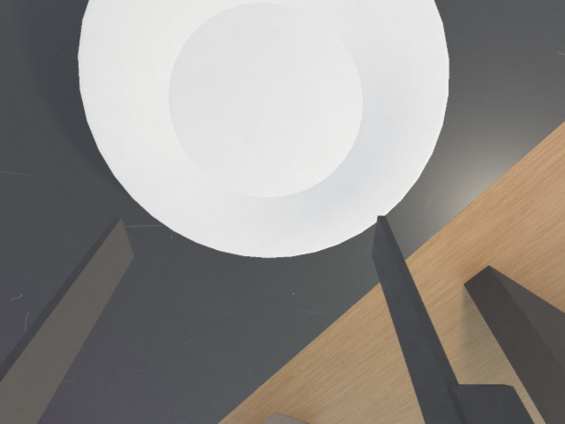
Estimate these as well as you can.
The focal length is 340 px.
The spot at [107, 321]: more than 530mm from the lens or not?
No

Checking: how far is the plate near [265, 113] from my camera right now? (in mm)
236mm

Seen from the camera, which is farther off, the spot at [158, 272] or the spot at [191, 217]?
The spot at [158, 272]

